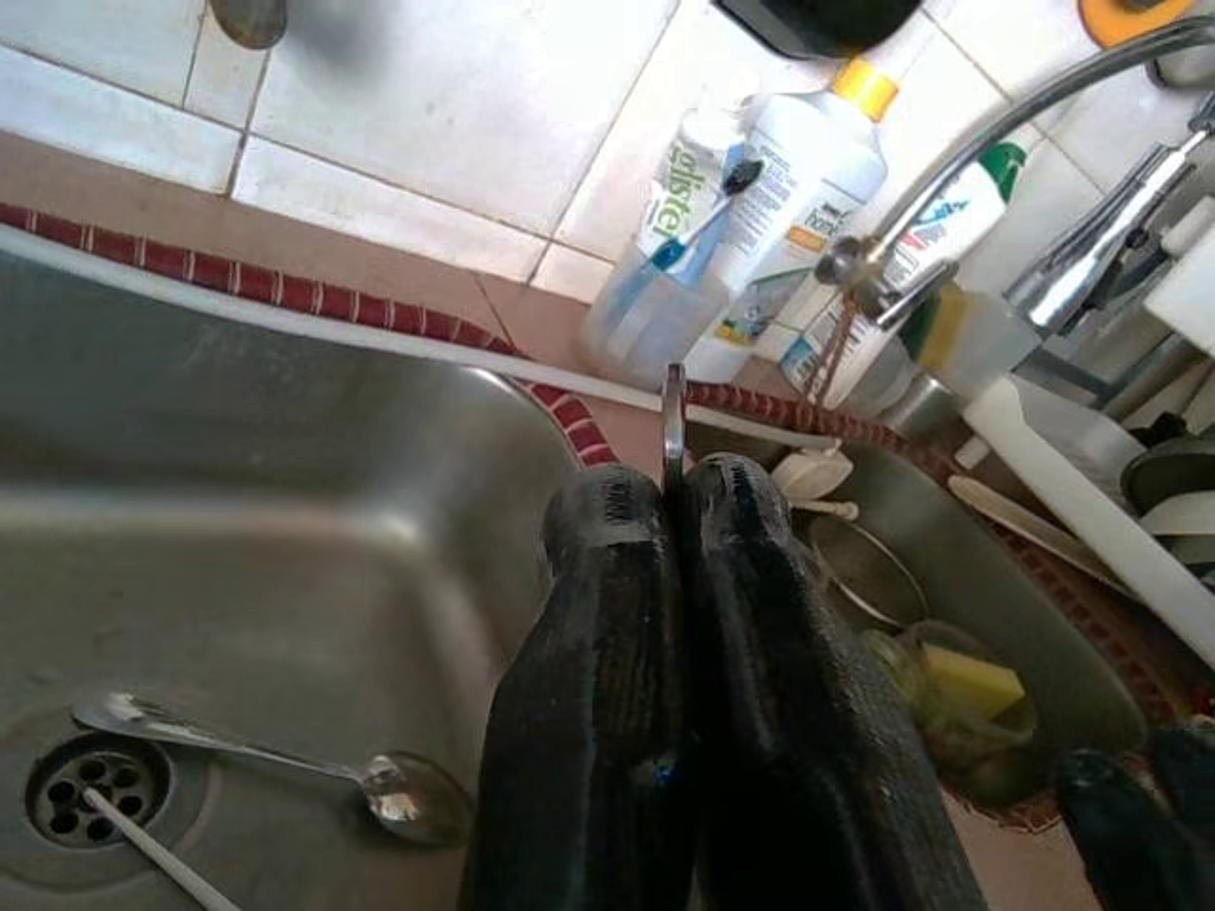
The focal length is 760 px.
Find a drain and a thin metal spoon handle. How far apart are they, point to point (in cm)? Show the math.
Drain: pixel (124, 769), depth ~ 31.9 cm
Thin metal spoon handle: pixel (120, 712), depth ~ 33.2 cm
Difference in the image plane ~ 2.2 cm
Depth difference = 33.2 - 31.9 = 1.3 cm
Distance = sqrt(difference in the image plane**2 + depth difference**2) = sqrt(2.2**2 + 1.3**2) = 2.6 cm
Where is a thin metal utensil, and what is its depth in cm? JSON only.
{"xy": [166, 858], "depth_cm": 30.2}
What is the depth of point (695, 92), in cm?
46.7
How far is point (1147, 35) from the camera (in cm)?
45.3
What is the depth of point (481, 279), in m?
0.472
